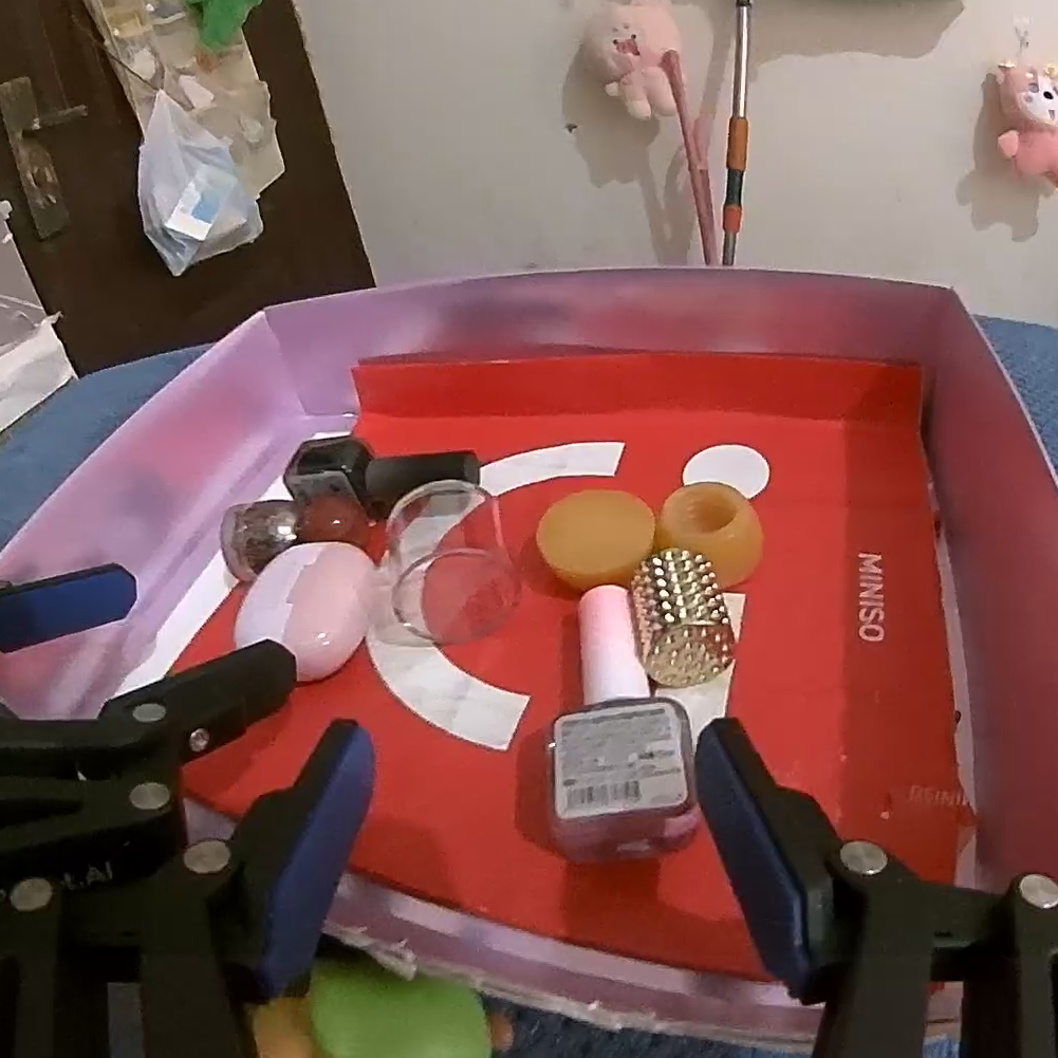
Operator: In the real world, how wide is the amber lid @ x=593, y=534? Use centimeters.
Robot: ~3.8 cm.
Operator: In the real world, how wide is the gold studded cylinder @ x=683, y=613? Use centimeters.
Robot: ~2.6 cm.
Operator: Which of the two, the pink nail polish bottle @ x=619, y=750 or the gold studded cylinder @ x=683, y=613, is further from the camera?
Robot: The gold studded cylinder.
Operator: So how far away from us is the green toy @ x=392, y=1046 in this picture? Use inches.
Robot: ~3.6 in.
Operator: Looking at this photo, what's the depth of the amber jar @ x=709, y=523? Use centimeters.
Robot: ~20.3 cm.
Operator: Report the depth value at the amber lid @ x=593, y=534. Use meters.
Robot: ~0.206 m.
